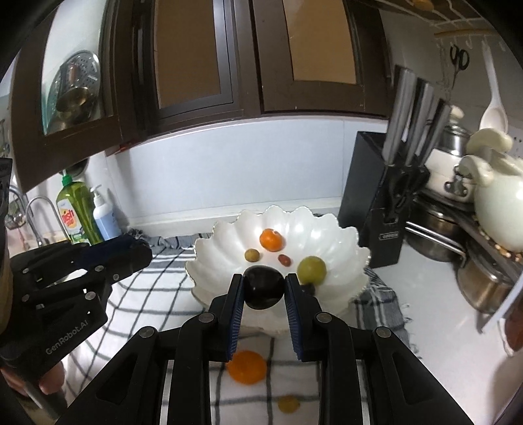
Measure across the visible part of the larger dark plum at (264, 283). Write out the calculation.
Actual span ≈ 2.8 cm
Opposite edges: (264, 265), (264, 309)
Apparent span = 309 − 265 = 44 px
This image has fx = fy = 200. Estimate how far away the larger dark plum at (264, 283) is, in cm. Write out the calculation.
Depth = focal length × actual span ÷ apparent span = 200 × 2.8 ÷ 44 = 12.7 cm
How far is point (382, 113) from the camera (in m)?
0.417
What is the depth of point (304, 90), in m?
0.398
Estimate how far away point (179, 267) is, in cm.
39.2
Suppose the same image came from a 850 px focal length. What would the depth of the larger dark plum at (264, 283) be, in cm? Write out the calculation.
Depth = focal length × actual span ÷ apparent span = 850 × 2.8 ÷ 44 = 54.1 cm
